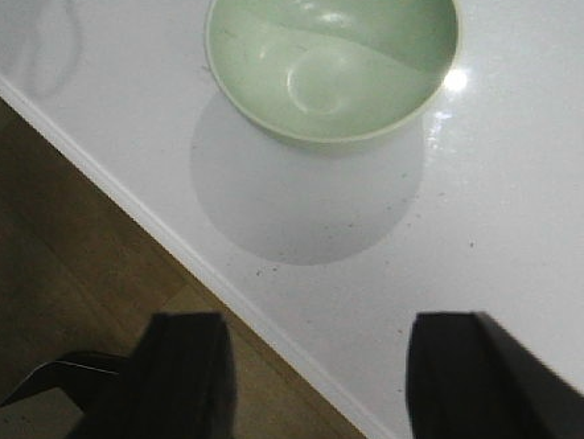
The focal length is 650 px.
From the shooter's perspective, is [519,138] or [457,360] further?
[519,138]

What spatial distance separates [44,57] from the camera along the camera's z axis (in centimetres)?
40.9

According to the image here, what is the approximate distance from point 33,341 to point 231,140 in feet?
3.169

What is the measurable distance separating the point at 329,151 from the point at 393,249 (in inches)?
2.53

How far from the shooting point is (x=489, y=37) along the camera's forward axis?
396 mm

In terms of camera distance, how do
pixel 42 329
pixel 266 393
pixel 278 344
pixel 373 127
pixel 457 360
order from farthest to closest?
pixel 42 329, pixel 266 393, pixel 373 127, pixel 278 344, pixel 457 360

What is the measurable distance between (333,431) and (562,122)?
812mm

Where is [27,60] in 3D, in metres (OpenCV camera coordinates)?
(-0.166, -0.100, 0.409)

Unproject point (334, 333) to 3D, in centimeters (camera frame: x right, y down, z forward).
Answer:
(2.2, 5.9, 34.2)

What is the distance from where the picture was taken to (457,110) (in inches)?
14.95

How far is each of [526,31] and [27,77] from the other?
310mm

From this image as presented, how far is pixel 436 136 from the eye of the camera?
375 millimetres

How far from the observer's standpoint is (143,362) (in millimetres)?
97

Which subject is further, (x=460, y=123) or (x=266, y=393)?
(x=266, y=393)

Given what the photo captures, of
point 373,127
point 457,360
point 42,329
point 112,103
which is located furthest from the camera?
point 42,329

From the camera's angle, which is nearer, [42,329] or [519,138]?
[519,138]

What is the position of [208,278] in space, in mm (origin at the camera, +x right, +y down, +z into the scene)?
(-46, 32, 358)

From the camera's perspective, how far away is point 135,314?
120.8cm

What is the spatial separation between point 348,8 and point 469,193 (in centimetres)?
12.9

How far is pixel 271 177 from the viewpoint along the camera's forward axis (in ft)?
1.223

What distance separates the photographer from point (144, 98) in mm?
395

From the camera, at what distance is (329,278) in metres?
0.352

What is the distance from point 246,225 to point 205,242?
24 mm
